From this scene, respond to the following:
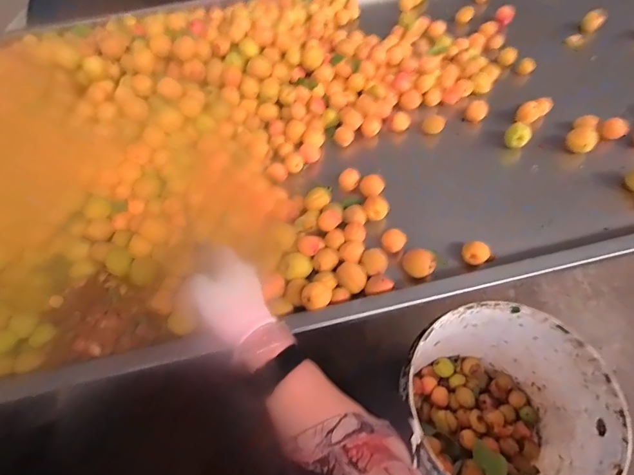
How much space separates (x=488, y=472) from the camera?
2.272 ft

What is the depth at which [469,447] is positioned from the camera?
0.710 meters

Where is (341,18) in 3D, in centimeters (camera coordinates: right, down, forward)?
(6.5, -59.2, 101.3)

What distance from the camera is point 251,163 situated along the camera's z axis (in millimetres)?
726

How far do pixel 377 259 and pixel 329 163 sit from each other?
9.96 inches

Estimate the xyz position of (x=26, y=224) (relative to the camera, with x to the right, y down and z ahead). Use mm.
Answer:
(-522, -23, 672)

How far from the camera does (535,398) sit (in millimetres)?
745

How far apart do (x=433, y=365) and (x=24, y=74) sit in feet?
3.495

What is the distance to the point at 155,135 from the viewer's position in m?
0.732

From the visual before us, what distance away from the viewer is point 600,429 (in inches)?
22.26

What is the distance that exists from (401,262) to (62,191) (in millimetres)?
623

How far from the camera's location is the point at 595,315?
0.946 m

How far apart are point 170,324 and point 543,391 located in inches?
27.12

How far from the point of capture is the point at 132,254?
0.644m

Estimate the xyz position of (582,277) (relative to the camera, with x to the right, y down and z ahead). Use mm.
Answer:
(698, 106, 984)

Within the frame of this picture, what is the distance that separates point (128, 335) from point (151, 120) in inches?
16.56

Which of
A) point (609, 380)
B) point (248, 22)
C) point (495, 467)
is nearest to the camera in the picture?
point (609, 380)

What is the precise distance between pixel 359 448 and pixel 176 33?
0.780 m

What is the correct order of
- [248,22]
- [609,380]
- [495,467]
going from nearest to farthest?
[609,380], [495,467], [248,22]

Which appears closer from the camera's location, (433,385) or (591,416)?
(591,416)

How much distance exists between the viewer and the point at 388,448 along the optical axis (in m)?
0.355

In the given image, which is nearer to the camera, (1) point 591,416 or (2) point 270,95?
(1) point 591,416

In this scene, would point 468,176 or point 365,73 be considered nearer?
point 468,176
